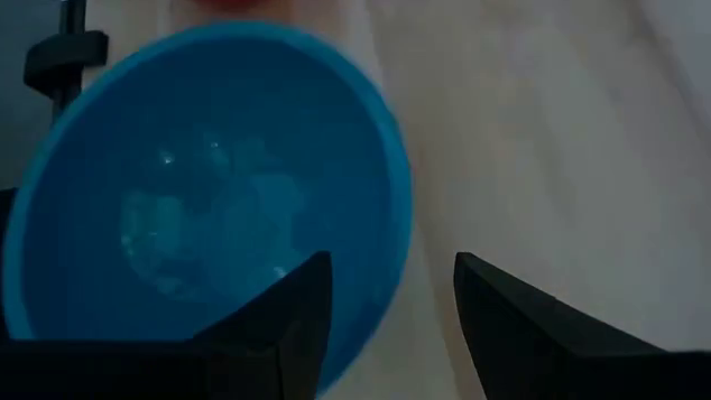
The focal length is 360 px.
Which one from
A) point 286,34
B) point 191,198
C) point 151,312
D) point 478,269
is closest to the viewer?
point 478,269

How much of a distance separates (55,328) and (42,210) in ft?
0.161

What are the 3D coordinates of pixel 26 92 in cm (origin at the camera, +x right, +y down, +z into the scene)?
(-22.5, -7.4, 24.8)

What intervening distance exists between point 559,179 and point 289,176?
0.126m

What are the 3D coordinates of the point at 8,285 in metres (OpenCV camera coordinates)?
(-0.129, 0.032, 0.135)

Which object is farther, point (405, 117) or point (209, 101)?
point (405, 117)

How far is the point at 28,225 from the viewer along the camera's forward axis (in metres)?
0.143

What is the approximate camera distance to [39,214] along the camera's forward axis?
0.147 metres

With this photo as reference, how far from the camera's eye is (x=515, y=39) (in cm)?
18.9

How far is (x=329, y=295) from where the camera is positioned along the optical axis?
92 mm

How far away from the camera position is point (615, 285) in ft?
0.490

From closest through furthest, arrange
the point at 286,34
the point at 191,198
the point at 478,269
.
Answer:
the point at 478,269 < the point at 286,34 < the point at 191,198

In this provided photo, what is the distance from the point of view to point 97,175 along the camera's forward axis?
16.2cm

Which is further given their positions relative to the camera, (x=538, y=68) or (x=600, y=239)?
(x=538, y=68)

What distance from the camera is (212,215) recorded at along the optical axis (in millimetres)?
183

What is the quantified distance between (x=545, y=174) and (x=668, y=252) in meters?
0.057

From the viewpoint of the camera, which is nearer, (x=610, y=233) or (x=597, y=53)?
(x=610, y=233)

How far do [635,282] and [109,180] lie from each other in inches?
9.15

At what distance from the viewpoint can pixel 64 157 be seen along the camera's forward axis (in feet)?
0.504

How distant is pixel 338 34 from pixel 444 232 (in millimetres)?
130

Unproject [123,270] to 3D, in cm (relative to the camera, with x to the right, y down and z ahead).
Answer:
(-10.6, 3.2, 16.6)

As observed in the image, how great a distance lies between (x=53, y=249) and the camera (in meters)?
0.149

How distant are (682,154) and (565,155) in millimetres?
47
